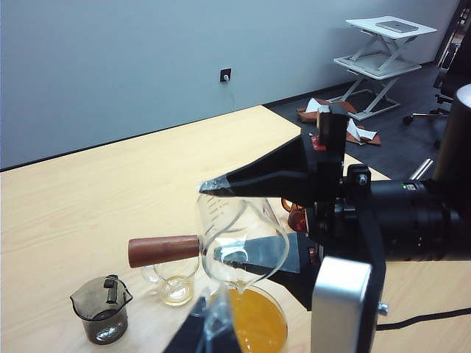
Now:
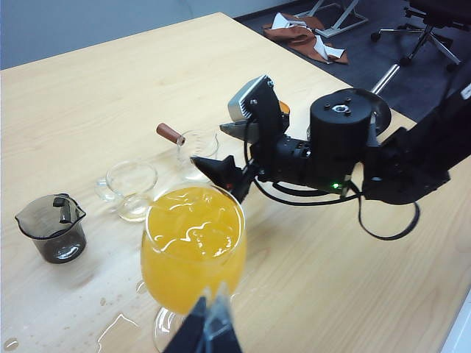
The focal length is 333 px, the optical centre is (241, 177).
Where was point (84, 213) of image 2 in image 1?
[131, 297]
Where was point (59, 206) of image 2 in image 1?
[109, 287]
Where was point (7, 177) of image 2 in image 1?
[64, 254]
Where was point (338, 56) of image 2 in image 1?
[371, 137]
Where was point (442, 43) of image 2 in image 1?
out of view
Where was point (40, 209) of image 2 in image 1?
[92, 290]
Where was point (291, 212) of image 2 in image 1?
hidden
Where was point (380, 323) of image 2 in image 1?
out of view
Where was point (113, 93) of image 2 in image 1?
[163, 178]
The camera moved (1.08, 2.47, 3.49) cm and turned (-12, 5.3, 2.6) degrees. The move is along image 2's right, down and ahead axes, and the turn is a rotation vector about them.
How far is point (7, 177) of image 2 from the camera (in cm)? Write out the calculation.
Match in image 1: (64, 254)
Lens distortion: small
With the camera's turn undone = (64, 254) rotated by (12, -5.3, -2.6) degrees = (31, 194)
Shift in x = 31 - 7 = 24 px
Pixels from centre = 31 - 241 = -210 px
Depth = (focal length × move right - pixels from centre × move ahead) / shift = (333 × 1.08 - (-210) × 3.49) / 24 = (359.64 - (-732.9)) / 24 = 1092.54 / 24 = 45.5 cm
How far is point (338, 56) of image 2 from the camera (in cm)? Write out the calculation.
Match in image 1: (371, 137)
Lens distortion: small
With the camera's turn undone = (371, 137) rotated by (12, -5.3, -2.6) degrees = (338, 60)
Shift in y = 60 - 56 = 4 px, too small to triangulate
Depth ≈ 254.5 cm
